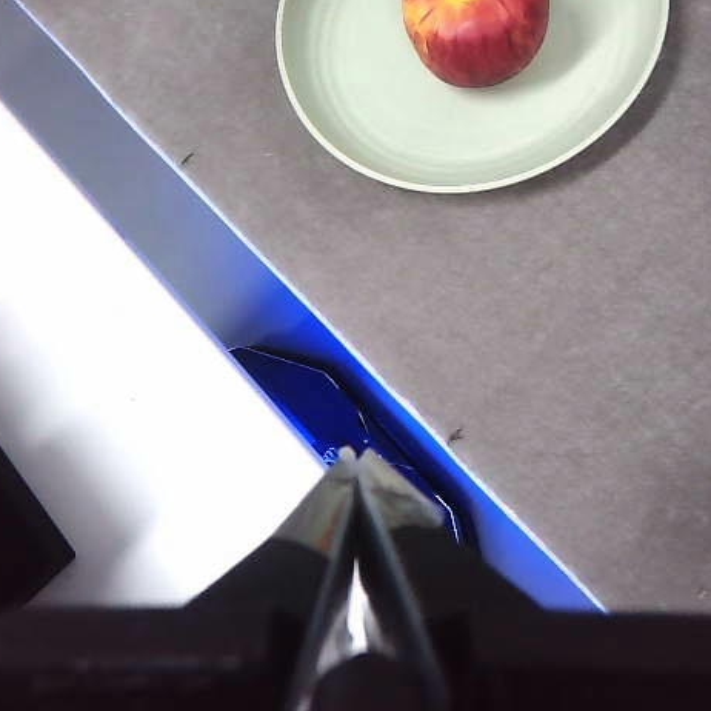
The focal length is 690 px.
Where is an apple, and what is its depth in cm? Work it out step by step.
Pixel: (477, 25)
Edges: (407, 29), (545, 29)
Size in pixels = 545 − 407 = 138 px
Real size ≈ 6.5 cm
Depth = focal length × real size / size in pixels = 690 × 6.5 / 138 = 32.5 cm
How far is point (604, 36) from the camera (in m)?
0.361
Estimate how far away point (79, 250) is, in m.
0.402
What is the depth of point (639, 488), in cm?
32.3
